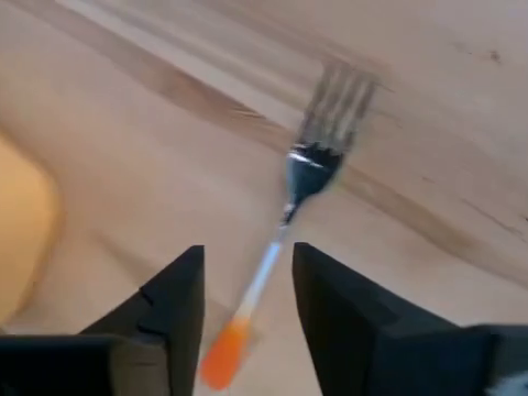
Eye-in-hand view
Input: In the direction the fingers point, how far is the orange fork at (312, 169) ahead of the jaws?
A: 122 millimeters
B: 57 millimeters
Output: B: 57 millimeters
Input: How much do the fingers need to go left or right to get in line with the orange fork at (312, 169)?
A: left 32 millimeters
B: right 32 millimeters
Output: B: right 32 millimeters
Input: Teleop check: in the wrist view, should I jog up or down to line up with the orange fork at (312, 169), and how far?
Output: Up 12 millimeters.
